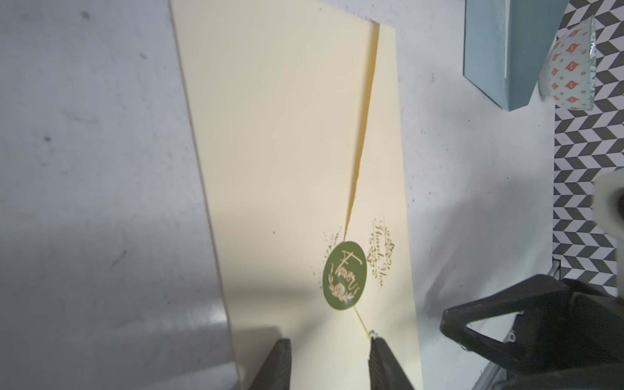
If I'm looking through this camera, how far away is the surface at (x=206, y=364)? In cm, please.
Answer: 8.1
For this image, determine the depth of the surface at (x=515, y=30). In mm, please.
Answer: 267
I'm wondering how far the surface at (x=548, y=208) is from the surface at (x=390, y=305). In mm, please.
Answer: 520
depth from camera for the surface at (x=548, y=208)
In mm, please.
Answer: 470
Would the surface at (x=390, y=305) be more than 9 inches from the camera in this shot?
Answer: no
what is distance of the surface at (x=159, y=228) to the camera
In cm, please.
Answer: 7.3
